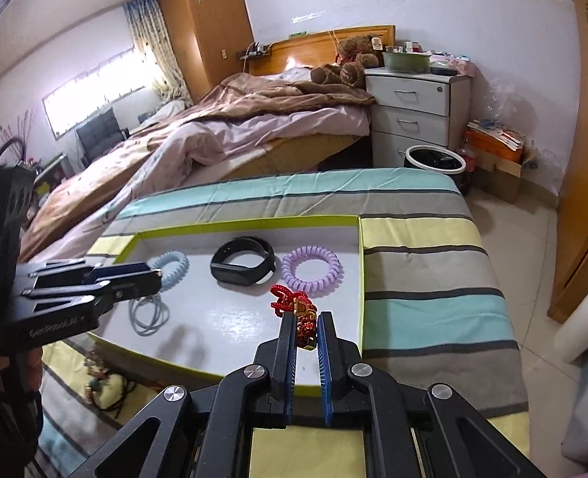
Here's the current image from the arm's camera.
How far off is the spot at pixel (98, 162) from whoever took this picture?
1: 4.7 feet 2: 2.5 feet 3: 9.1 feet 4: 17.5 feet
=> 1
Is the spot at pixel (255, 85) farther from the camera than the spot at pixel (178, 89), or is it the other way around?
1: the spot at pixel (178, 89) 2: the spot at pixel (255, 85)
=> 1
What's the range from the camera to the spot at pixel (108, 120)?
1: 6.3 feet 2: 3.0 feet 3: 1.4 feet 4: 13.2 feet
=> 1
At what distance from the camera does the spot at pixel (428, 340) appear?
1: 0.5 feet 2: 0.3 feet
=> 1
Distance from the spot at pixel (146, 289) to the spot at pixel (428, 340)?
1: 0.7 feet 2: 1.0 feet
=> 1
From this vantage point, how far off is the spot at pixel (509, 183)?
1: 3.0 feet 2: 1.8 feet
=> 1
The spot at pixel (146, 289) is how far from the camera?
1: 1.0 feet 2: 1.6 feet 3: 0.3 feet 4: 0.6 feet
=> 4
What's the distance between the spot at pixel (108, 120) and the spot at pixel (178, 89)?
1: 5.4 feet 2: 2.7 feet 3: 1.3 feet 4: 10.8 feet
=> 2
